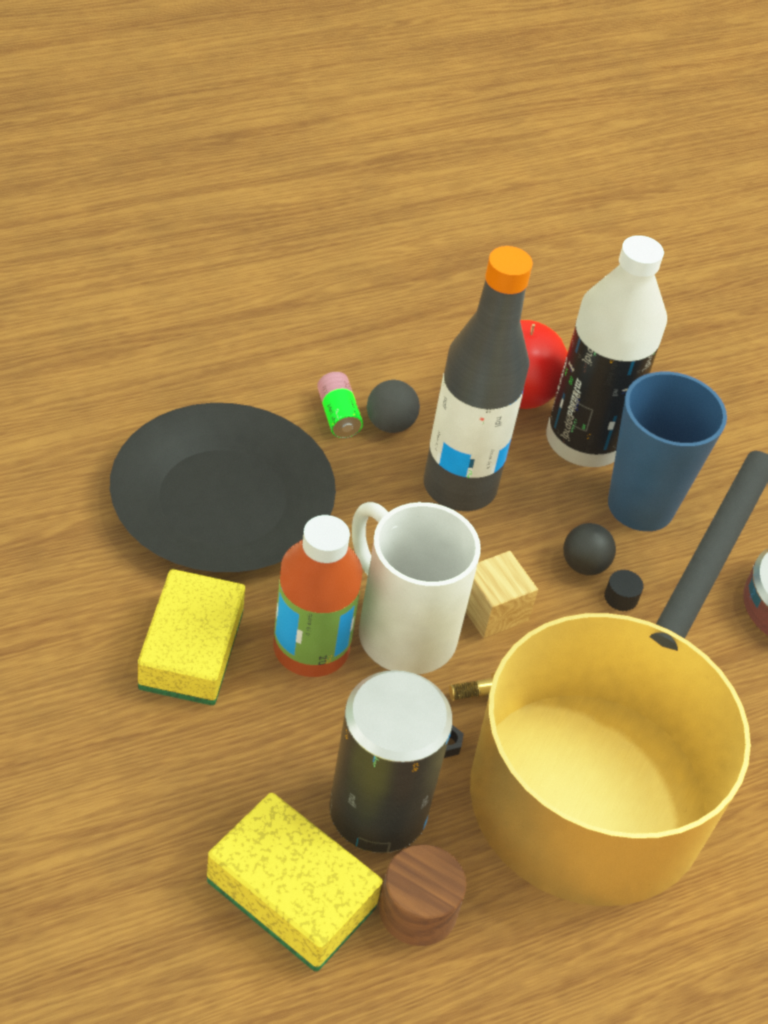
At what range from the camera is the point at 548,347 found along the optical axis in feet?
4.26

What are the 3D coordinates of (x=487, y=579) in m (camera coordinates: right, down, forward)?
(0.075, 0.049, 1.169)

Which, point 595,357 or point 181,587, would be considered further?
point 595,357

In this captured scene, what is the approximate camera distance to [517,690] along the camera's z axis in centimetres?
111.8

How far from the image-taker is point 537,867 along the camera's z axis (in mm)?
1040

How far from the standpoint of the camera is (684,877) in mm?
1074

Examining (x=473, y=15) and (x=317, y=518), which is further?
(x=473, y=15)

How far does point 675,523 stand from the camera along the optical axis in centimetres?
127.8

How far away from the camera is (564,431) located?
1.29 metres

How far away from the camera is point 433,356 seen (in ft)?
4.50

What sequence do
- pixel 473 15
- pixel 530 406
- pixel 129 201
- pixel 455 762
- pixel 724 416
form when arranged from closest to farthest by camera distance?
pixel 455 762 → pixel 724 416 → pixel 530 406 → pixel 129 201 → pixel 473 15

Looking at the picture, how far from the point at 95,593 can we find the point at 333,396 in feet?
0.84

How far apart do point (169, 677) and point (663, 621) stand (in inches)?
13.31

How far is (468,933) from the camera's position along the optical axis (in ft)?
3.38

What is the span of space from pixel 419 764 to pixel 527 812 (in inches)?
3.23

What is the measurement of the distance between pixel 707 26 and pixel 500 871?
1.07 meters

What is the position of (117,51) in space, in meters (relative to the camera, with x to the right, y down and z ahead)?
(-0.264, -0.457, 1.602)
